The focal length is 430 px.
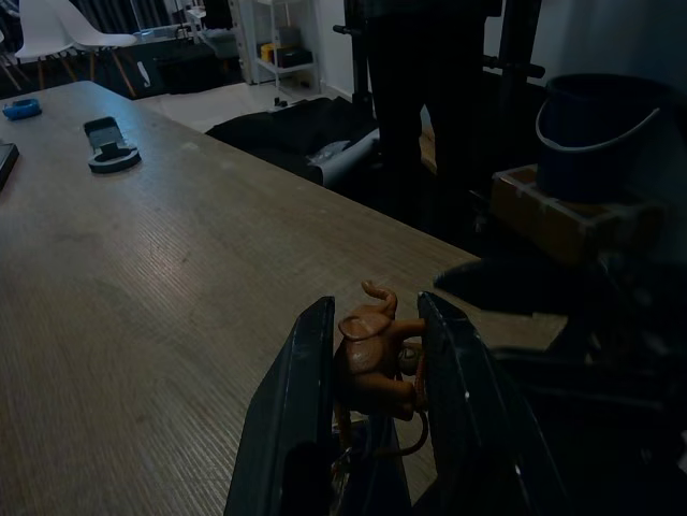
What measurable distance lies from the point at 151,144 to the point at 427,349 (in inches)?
25.48

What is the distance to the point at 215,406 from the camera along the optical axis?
266 millimetres

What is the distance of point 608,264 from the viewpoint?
183 mm

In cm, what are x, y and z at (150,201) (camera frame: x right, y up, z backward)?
(-22.1, 6.5, -49.2)

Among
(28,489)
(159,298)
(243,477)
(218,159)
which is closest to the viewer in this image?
(243,477)

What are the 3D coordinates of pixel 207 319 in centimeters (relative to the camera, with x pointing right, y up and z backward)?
(-10.4, -4.7, -32.9)

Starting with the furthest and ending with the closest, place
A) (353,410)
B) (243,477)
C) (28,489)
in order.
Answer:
(28,489) → (353,410) → (243,477)

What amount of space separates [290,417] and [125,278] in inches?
14.08

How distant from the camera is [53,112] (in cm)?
82.2

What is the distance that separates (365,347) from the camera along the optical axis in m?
0.10

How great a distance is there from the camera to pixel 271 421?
0.07 meters

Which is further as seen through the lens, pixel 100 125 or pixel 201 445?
pixel 100 125

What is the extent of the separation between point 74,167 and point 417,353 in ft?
2.10

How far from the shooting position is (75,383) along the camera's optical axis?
289mm

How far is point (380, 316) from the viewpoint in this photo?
0.11 meters

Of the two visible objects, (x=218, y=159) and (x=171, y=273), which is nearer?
(x=171, y=273)

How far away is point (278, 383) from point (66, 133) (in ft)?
2.67

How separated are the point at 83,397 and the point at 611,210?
4.042ft

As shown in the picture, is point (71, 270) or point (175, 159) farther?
point (175, 159)

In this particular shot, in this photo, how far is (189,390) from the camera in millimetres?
277

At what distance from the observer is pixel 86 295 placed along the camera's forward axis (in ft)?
1.19

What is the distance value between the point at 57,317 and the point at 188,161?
0.29 metres

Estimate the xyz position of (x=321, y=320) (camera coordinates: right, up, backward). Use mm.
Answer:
(-5, -14, -95)
